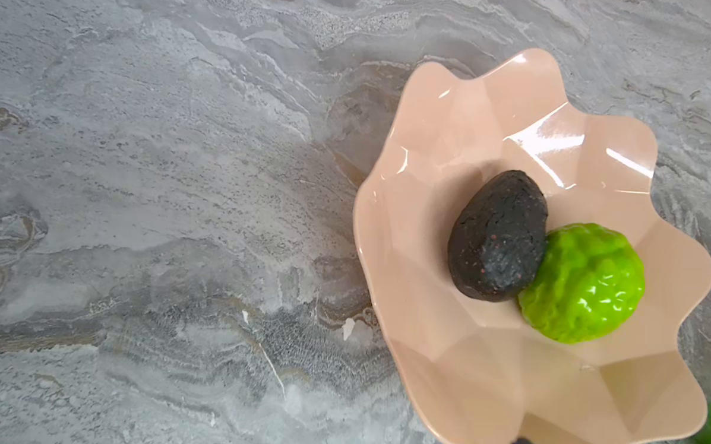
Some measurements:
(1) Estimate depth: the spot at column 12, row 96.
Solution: 9.1 inches
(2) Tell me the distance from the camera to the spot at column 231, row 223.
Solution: 9.7 inches
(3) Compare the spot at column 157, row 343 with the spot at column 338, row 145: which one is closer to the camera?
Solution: The spot at column 157, row 343
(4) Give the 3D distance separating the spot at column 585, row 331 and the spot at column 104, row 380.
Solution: 10.6 inches
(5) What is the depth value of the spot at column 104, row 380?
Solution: 8.1 inches
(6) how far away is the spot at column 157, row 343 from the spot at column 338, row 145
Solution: 6.3 inches
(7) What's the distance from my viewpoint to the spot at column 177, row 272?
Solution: 9.0 inches
